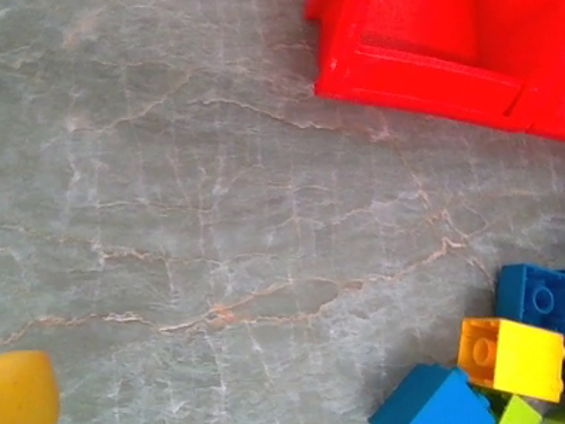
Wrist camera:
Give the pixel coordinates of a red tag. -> Not in frame
